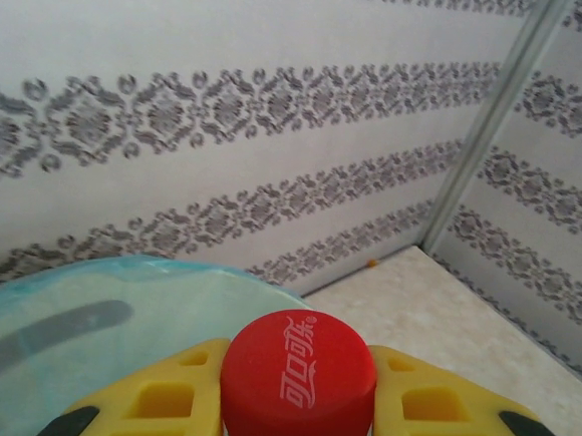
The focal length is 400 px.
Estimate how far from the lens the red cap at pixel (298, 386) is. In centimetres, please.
Roughly 6.8 centimetres.

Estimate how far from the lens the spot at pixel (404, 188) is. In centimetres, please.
Roughly 68.3 centimetres.

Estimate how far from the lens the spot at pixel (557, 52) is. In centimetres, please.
Roughly 59.2 centimetres.

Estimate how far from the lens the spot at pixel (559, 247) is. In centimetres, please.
Roughly 66.1 centimetres.

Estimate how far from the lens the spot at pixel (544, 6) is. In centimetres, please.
Roughly 57.5 centimetres.

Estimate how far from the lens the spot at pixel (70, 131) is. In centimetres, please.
Roughly 28.8 centimetres.

